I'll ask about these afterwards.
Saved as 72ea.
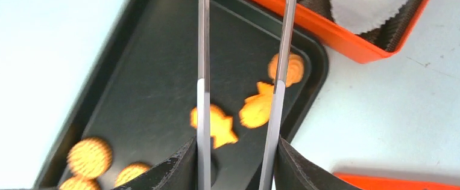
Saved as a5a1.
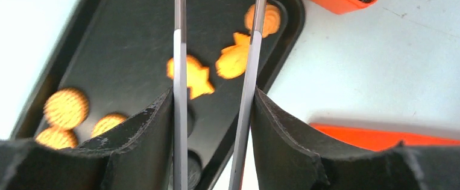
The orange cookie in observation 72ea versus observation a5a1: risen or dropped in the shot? dropped
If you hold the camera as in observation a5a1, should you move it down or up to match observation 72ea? up
